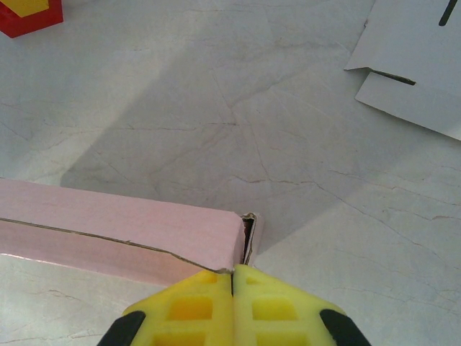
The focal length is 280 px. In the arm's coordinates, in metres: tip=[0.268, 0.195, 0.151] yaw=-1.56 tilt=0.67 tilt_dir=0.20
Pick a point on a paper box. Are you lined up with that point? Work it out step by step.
Paper box: at (140, 239)
Where the gripper would land if it went straight down: (255, 251)
Gap right in the image ≈ -0.028 m
Gap up in the image ≈ 0.013 m
Image right, in the arm's axes = (cos(yaw), sin(yaw)) = (cos(-1.56), sin(-1.56)) = (0.011, -1.000)
Image up, in the arm's axes = (-sin(yaw), cos(yaw)) = (1.000, 0.011)
Move = gap right · image right + gap up · image up = -0.028 · (0.011, -1.000) + 0.013 · (1.000, 0.011) = (0.013, 0.028) m
Goal = tip + move = (0.268, 0.195) + (0.013, 0.028) = (0.281, 0.223) m
Distance to move = √(0.013² + 0.028²) = 0.031 m
Lined up (within 0.02 m)? 0.031 ≥ 0.02, so no
